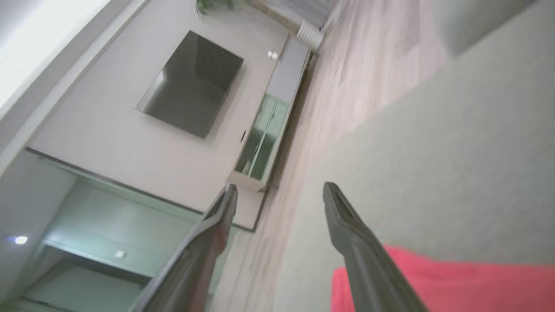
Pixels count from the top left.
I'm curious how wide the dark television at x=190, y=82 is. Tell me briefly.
Roughly 0.72 meters.
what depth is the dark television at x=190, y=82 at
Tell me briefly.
Depth: 2.36 meters.
